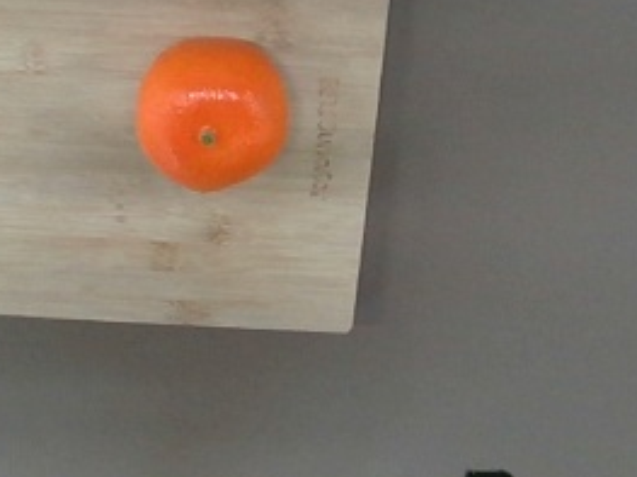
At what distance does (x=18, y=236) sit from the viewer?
0.514 meters

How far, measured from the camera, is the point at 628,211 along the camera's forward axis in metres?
0.542

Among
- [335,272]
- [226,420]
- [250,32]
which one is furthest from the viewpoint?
[226,420]

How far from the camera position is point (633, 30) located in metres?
0.494

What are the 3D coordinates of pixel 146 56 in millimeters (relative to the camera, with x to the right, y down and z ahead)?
(-89, -93, 472)

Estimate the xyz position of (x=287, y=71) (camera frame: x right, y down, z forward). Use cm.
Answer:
(-1.7, -8.7, 48.0)

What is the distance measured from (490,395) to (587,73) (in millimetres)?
207

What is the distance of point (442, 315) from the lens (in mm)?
566

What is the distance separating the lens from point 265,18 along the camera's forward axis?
0.467m

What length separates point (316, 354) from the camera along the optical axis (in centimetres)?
57.3

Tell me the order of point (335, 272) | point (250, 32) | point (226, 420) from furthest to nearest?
point (226, 420), point (335, 272), point (250, 32)

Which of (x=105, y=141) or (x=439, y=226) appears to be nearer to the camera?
(x=105, y=141)

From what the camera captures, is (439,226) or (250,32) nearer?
(250,32)

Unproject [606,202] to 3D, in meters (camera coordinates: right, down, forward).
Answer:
(0.160, -0.022, 0.538)

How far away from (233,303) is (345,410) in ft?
0.349

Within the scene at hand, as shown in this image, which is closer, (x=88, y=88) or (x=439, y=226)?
(x=88, y=88)

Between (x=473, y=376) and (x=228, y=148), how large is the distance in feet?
0.777

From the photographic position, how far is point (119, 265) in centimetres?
52.6

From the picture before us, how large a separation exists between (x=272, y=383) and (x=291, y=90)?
0.190 meters

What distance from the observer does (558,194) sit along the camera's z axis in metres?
0.534

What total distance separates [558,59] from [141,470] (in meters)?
0.356

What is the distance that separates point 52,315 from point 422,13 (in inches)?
10.56

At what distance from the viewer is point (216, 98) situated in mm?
426
